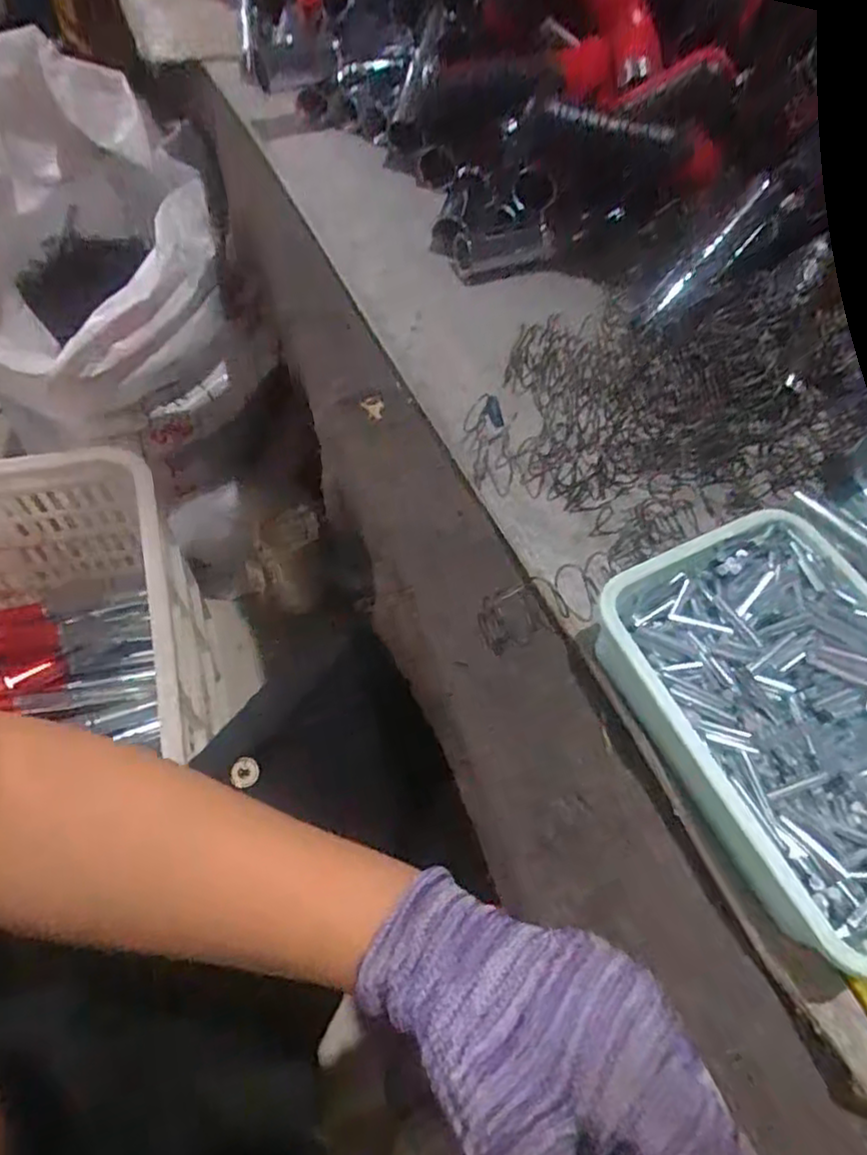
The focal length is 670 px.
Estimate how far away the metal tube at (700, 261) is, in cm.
41.1
